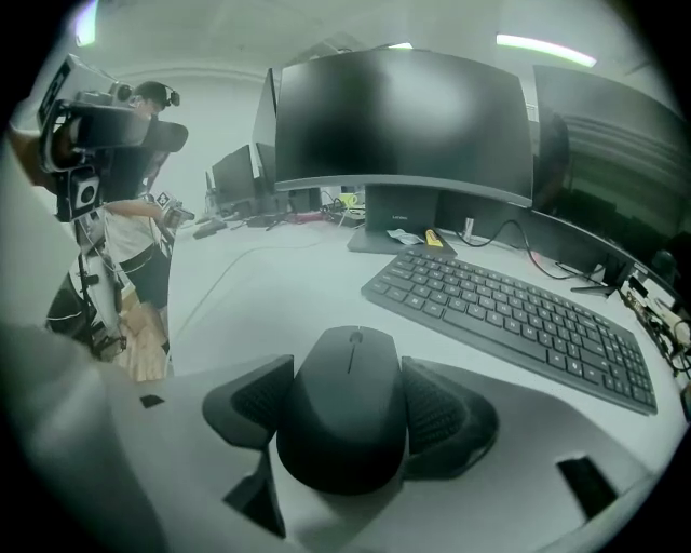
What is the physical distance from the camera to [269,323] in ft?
0.497

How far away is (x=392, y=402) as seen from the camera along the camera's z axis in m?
0.071

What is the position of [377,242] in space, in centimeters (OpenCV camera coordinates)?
(6.4, -7.2, 32.8)

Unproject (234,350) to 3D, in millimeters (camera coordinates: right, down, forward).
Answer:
(-99, 65, 121)

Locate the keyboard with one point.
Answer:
[519,319]

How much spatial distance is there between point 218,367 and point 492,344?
0.229m

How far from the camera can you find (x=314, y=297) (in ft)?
0.615

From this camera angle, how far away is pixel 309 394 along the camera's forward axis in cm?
7.3

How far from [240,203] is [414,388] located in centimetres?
131.9

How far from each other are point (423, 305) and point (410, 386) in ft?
0.301

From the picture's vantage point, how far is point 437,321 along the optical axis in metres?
0.133

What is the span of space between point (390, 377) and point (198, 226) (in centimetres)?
165.7

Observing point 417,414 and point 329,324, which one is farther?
point 329,324

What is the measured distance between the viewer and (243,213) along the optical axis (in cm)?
102.1

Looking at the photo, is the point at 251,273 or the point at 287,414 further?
the point at 251,273

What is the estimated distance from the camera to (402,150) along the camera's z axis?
0.240 m

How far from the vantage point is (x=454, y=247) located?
331 mm

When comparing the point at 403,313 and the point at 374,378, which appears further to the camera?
the point at 403,313
